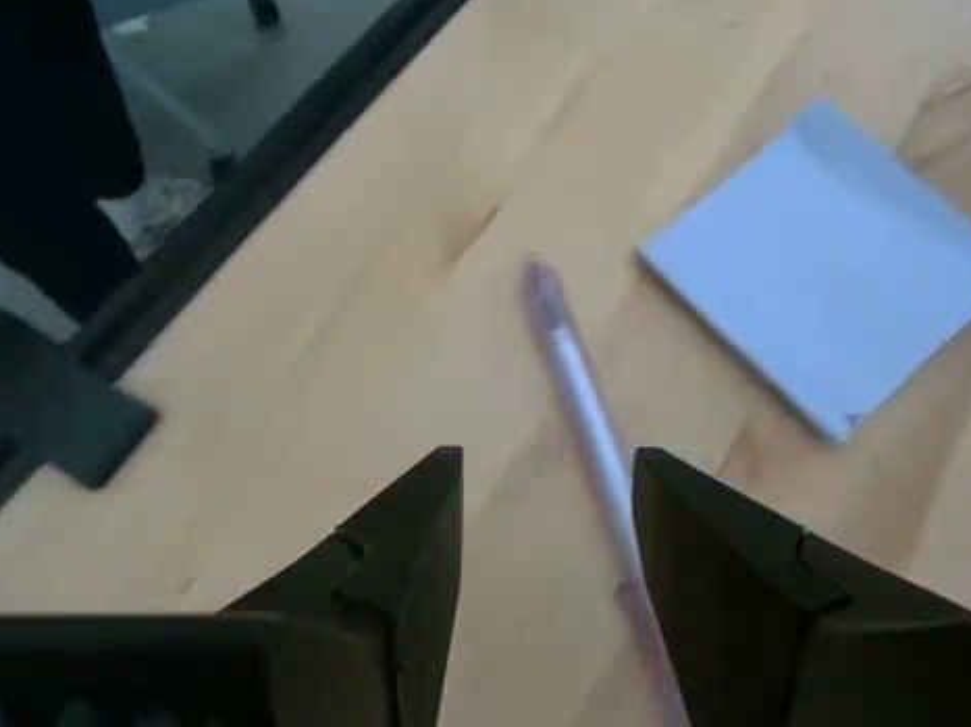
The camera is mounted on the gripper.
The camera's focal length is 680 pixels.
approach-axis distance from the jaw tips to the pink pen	8.2 cm
